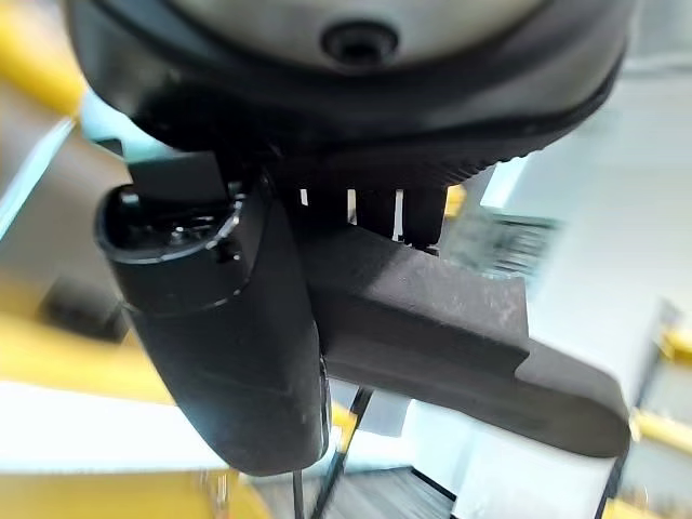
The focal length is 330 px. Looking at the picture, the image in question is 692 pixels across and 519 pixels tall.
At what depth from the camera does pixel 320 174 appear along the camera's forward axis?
0.065 metres

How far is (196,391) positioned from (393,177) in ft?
0.204

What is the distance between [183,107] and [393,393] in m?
0.086

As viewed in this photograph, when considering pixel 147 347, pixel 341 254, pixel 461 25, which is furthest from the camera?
pixel 341 254

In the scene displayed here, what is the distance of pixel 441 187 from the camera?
0.078 metres

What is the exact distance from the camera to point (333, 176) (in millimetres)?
68

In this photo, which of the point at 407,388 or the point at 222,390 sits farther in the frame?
the point at 407,388

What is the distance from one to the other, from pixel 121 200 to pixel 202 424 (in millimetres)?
53

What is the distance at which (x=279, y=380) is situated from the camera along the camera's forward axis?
0.069 metres

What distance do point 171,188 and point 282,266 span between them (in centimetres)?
2.3

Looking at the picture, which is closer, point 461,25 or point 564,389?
point 461,25

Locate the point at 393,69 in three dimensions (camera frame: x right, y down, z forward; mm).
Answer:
(7, -29, 47)

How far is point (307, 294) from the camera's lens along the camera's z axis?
7.3 centimetres

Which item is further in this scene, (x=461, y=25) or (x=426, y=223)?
(x=426, y=223)

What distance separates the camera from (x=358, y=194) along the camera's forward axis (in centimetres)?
11.1

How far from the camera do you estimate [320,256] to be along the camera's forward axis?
8.2 centimetres

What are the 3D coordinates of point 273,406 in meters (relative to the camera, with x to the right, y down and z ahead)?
(-0.016, 0.031, 0.074)

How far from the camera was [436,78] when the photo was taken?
48 millimetres

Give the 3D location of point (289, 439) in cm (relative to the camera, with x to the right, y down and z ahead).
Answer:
(-1.4, 4.4, 8.3)

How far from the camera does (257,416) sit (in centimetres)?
7.5

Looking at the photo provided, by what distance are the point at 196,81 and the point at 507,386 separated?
0.096 metres

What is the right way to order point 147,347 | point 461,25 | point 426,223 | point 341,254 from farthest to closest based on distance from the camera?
point 426,223 → point 341,254 → point 147,347 → point 461,25

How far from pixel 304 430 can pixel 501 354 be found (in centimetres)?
5.3
